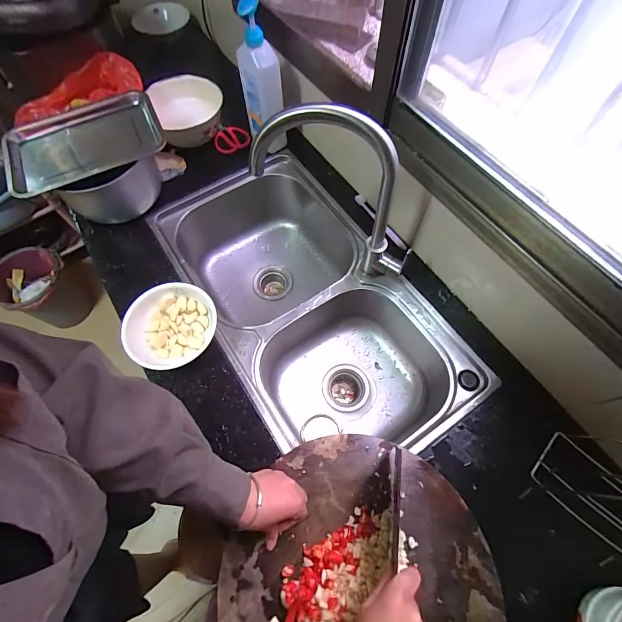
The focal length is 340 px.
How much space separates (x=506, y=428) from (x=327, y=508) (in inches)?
13.15

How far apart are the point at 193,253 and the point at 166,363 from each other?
0.40 meters

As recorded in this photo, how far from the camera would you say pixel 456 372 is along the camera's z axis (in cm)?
64.4

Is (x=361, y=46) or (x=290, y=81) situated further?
(x=290, y=81)

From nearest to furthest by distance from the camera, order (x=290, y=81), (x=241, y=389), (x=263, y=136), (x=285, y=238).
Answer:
1. (x=263, y=136)
2. (x=241, y=389)
3. (x=290, y=81)
4. (x=285, y=238)

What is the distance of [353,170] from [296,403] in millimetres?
565

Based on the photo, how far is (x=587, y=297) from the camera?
1.516 feet

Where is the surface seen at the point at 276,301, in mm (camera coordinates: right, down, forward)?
(-95, -25, 938)

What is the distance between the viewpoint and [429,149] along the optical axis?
1.844ft

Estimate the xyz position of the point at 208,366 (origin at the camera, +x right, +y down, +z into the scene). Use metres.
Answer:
(-0.192, 0.104, 0.637)

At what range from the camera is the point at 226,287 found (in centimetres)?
92.0

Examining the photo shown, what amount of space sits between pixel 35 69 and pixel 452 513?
1.35m

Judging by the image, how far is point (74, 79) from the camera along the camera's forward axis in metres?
0.83

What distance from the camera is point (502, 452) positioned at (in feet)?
1.85

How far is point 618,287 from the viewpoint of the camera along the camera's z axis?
428 mm

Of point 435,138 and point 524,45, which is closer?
point 435,138

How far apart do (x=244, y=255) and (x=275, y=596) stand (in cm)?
77.5

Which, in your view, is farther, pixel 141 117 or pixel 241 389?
pixel 141 117

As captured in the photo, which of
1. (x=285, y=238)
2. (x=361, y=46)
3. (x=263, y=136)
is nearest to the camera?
(x=263, y=136)

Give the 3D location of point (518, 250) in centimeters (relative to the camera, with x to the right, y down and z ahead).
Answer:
(30.9, -9.0, 50.7)

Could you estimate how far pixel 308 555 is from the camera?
47.1 cm

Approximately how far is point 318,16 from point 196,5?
668 millimetres

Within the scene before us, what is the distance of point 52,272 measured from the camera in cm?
134.7
